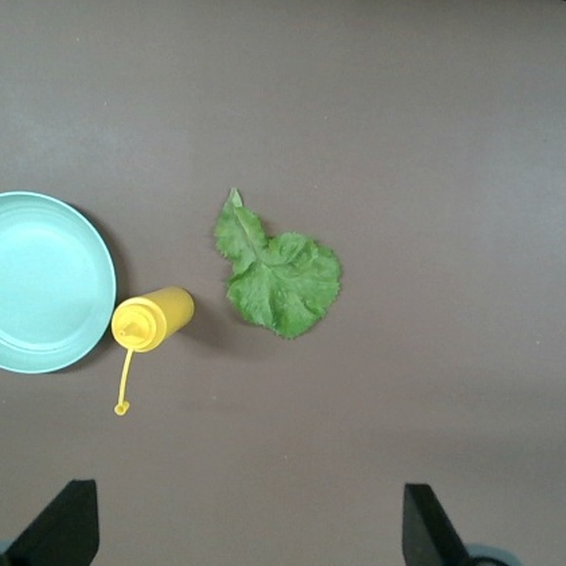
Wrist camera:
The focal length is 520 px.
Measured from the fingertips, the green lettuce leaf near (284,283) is 41.2cm away.
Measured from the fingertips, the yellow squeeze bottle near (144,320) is 29.6cm away.
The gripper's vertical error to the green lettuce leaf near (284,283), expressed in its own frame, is 3.8cm up.
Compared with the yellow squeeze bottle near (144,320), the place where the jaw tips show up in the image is lower.
